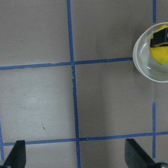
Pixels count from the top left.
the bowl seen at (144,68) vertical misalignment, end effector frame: 6.9 centimetres up
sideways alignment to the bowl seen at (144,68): 23.1 centimetres to the right
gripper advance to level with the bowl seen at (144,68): 33.1 centimetres
